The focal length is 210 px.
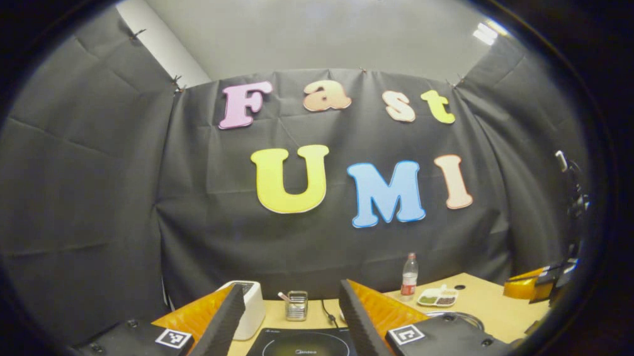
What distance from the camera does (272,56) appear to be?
2206 millimetres

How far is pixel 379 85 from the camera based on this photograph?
45.34 inches

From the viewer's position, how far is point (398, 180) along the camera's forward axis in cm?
94.8

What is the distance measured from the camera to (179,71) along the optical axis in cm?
157.5

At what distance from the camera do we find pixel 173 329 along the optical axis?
52mm

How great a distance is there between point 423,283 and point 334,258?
20.05 inches

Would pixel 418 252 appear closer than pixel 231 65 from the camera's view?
Yes

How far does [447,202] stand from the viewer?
916 millimetres

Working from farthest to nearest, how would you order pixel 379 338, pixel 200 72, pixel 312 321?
pixel 200 72 → pixel 312 321 → pixel 379 338

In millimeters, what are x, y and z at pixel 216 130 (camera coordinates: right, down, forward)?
(-535, -310, 975)

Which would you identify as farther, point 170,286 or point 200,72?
point 200,72

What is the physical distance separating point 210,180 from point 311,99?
0.748m

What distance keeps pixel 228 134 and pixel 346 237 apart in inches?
32.49

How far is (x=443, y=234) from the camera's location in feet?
2.832

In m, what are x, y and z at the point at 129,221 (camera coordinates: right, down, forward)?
(-0.782, 0.188, 0.552)

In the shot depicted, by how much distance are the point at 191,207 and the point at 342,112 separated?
3.169ft

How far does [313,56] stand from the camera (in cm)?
225.7

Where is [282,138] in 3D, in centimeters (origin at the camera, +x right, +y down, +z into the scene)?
(-16.7, -22.9, 97.8)

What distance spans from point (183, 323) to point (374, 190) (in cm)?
92.9

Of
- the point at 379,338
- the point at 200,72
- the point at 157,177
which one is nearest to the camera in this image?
the point at 379,338

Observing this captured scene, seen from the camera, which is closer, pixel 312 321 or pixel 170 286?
pixel 312 321

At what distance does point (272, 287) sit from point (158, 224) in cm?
66.3

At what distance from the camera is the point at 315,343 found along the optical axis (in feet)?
1.186
